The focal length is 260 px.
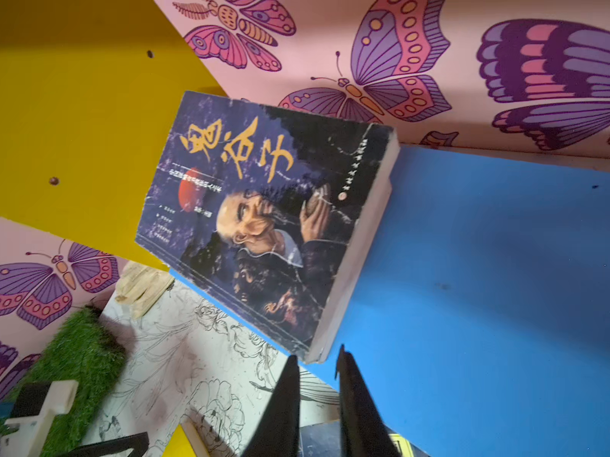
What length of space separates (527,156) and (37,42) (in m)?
0.507

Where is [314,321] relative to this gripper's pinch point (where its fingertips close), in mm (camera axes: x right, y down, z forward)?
(2, 2, 55)

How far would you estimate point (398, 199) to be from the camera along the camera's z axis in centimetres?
21.8

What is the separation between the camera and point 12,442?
0.281 meters

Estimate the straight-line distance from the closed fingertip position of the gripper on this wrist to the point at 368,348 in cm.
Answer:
10.6

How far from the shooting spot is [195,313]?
1.485ft

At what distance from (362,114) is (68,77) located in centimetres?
35.1

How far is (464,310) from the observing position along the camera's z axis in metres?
0.170

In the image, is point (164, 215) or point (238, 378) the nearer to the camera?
point (164, 215)

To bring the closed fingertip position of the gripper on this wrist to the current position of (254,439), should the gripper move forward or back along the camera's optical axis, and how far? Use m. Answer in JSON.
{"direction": "back", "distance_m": 0.033}

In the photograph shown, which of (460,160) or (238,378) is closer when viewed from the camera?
(460,160)

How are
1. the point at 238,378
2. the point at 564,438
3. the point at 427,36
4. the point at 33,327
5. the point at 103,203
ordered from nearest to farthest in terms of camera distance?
the point at 564,438 < the point at 103,203 < the point at 427,36 < the point at 238,378 < the point at 33,327

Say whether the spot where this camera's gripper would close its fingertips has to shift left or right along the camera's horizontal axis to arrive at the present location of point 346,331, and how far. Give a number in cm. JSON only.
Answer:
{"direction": "right", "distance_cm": 2.8}

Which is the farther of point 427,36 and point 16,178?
point 427,36

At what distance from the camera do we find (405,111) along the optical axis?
37.2 cm

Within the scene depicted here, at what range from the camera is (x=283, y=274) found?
0.167 metres

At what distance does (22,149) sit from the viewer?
0.189m

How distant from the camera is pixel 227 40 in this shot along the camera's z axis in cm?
40.7

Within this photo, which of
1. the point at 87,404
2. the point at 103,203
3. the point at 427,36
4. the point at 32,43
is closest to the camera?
the point at 32,43

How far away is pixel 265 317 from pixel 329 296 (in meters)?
0.045

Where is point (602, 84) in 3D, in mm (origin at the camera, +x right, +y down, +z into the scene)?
(298, -135, 239)

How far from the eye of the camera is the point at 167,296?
0.494 meters

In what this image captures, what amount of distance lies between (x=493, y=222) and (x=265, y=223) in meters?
0.165

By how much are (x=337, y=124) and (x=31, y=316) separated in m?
0.684

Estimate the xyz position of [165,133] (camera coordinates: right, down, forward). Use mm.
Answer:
(-138, -89, 262)

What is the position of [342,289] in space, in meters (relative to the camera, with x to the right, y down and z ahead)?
(0.025, 0.038, 0.172)

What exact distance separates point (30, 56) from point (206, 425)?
414 mm
